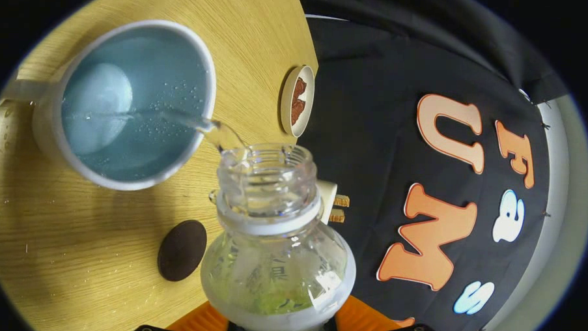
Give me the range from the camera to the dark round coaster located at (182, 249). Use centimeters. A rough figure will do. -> I'd estimate 26 cm.
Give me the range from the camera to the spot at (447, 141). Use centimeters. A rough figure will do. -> I'd estimate 58 cm.
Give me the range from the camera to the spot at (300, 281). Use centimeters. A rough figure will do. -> I'd estimate 7 cm.
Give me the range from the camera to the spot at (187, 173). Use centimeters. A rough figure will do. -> I'd estimate 26 cm.
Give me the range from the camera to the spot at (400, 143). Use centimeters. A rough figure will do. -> I'd estimate 61 cm.
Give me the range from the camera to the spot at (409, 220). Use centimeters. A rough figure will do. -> I'd estimate 55 cm.
